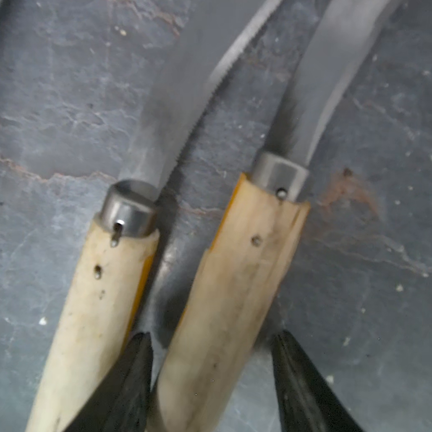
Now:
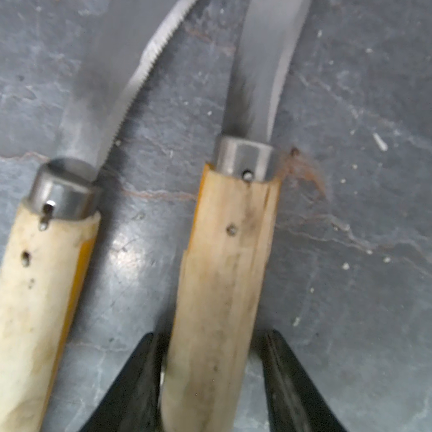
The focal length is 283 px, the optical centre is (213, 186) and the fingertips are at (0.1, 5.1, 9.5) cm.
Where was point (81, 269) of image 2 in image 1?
[143, 282]
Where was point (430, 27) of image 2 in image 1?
out of view
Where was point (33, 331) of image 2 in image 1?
[102, 337]
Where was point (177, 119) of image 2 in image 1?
[231, 142]
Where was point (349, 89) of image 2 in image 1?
[404, 111]
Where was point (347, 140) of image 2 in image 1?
[402, 162]
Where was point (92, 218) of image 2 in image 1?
[154, 235]
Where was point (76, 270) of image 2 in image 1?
[139, 283]
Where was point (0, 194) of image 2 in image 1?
[69, 209]
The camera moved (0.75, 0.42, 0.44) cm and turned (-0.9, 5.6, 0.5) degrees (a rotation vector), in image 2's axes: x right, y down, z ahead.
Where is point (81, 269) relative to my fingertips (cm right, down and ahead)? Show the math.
Match in image 1: (143, 282)
Lens distortion: small
Corrected for the turn = (143, 282) rotated by (0.9, -5.6, -0.5) degrees = (114, 281)
Parallax in x = 114 - 81 = 33 px
Pixels from centre = 114 - 213 = -99 px
Depth = (focal length · move right - pixels from centre · move ahead) / parallax = (283 · 0.75 - (-99) · 0.44) / 33 = (212.25 - (-43.56)) / 33 = 255.81 / 33 = 7.8 cm
Right of the camera ≈ -3.6 cm
Down from the camera ≈ 2.1 cm
Offset = (right, down, depth) - fingertips = (-3.6, 2.1, 7.8) - (0.1, 5.1, 9.5) = (-3.7, -3.0, -1.7) cm
Between the fingers? no
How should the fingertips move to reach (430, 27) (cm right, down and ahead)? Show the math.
Match in image 1: out of view, so can't triangulate
Depth ≈ 7.7 cm
Right of the camera ≈ 5.9 cm
Down from the camera ≈ -4.0 cm
Offset = (right, down, depth) - fingertips = (5.9, -4.0, 7.7) - (0.1, 5.1, 9.5) = (5.8, -9.1, -1.8) cm
Between the fingers? no
